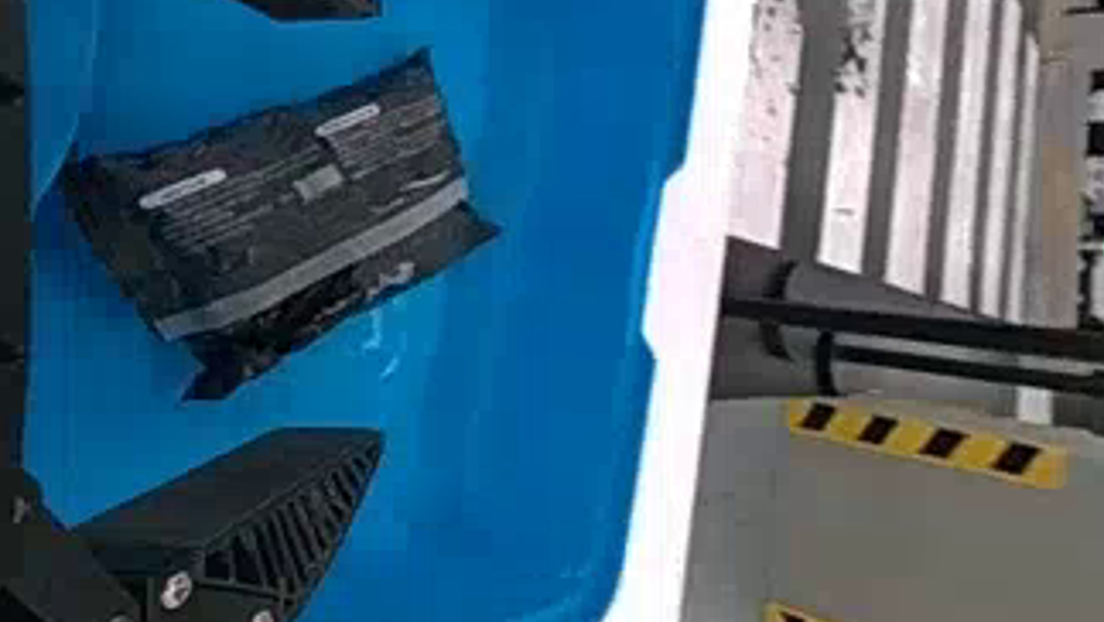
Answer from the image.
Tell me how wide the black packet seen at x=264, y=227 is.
Approximately 7.3 cm.
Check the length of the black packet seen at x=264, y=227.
Approximately 11.4 cm.
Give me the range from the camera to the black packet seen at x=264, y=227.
Approximately 22.7 cm.
